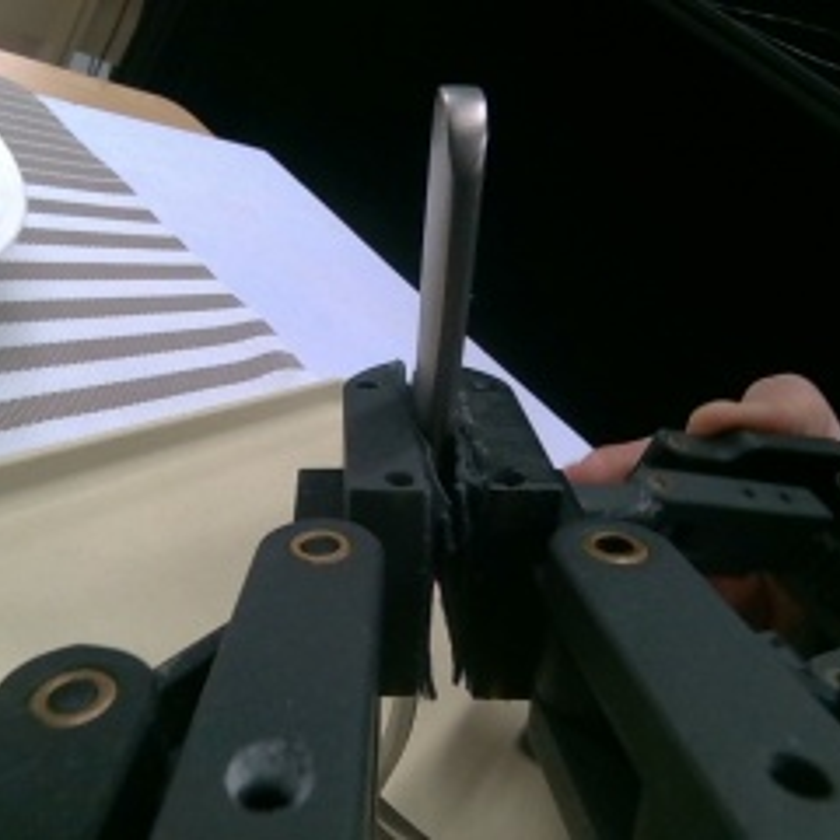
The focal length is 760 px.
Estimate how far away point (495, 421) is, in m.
0.097
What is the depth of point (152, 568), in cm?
21.3
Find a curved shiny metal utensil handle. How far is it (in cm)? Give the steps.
Pixel: (460, 131)
Edges: (433, 446), (463, 86)
Span in pixels = √((463 - 433)² + (446 - 86)²) = 361 px
Actual span ≈ 4.1 cm
Depth = focal length · actual span / span in pixels = 760 · 4.1 / 361 = 8.6 cm
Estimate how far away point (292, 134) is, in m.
1.372
